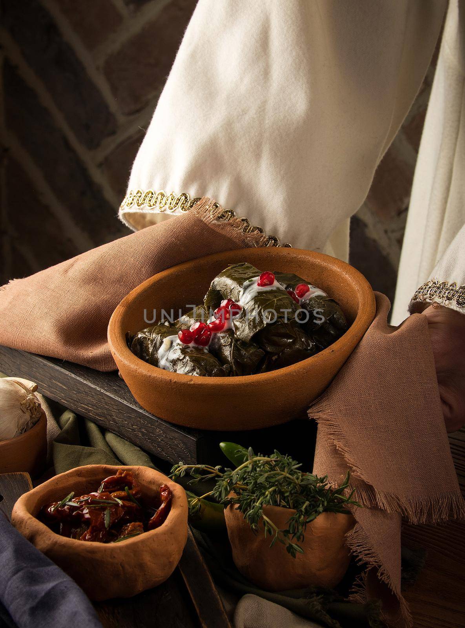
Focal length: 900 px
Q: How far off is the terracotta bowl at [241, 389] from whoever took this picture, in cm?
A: The depth is 65.7 cm.
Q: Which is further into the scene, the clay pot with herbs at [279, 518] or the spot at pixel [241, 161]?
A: I think the spot at pixel [241, 161].
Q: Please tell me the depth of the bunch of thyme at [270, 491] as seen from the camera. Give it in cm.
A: I'd estimate 59.3 cm.
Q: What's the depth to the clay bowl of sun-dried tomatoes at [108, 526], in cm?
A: 58.7 cm from the camera.
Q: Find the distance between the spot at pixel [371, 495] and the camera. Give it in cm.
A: About 65.1 cm from the camera.
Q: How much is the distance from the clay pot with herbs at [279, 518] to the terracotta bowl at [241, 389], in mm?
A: Roughly 101 mm.
